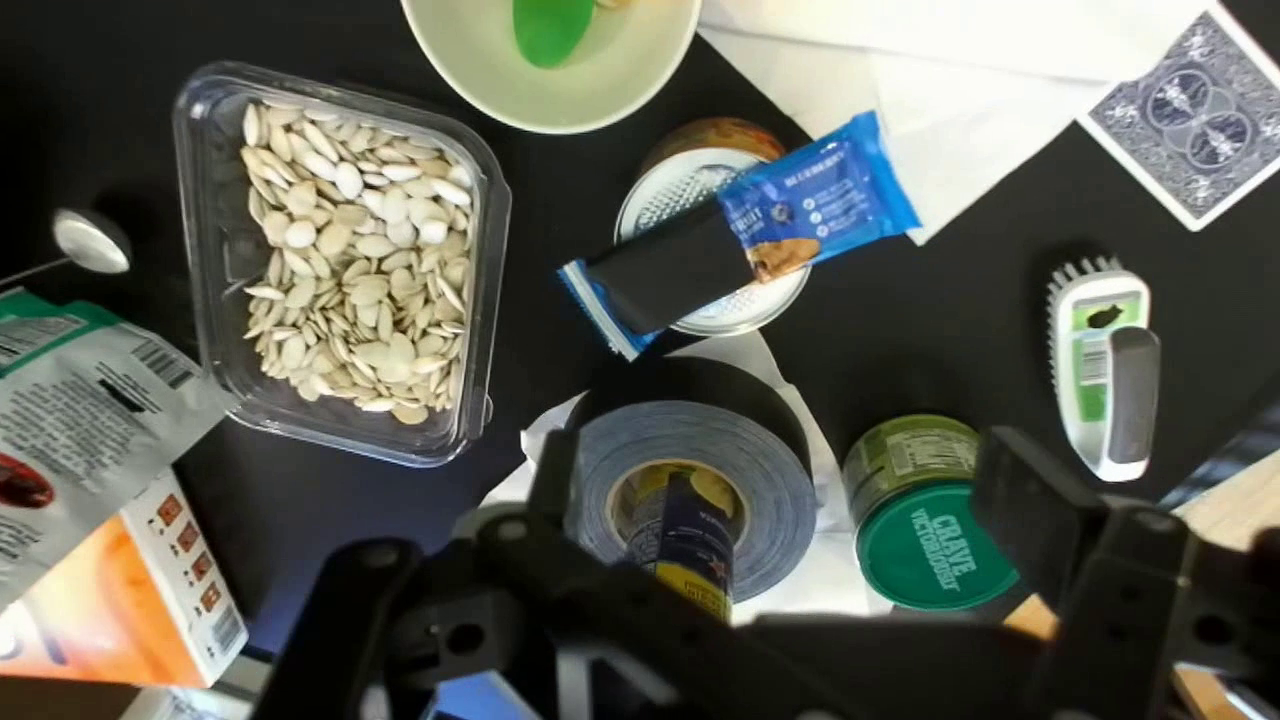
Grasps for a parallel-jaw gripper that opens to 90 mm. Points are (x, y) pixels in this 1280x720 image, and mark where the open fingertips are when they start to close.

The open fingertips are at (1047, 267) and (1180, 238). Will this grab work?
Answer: No

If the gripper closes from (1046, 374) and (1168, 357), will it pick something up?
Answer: Yes

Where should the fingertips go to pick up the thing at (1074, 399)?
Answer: [[1047, 382], [1168, 359]]

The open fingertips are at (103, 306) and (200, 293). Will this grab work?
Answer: No

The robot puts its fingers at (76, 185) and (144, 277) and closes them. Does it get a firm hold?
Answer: No

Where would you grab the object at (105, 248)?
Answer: [[44, 205], [186, 247]]

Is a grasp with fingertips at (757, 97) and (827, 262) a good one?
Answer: Yes

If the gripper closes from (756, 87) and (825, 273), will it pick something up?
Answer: Yes

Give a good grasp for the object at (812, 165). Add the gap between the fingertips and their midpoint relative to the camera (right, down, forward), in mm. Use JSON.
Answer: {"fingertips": [[667, 106], [755, 289]], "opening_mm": 90, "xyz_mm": [30, -69, 317]}

